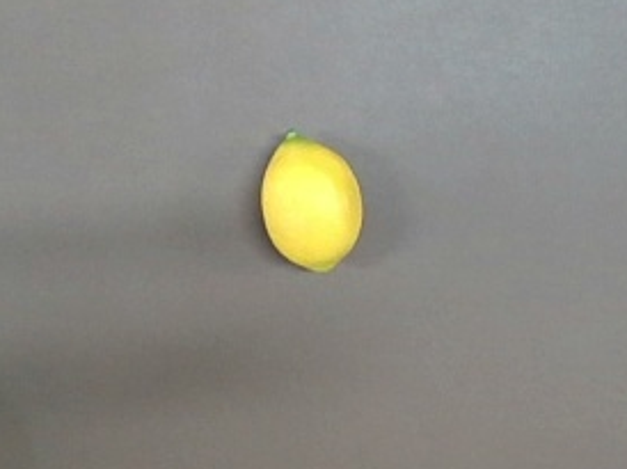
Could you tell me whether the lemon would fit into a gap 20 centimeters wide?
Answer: yes
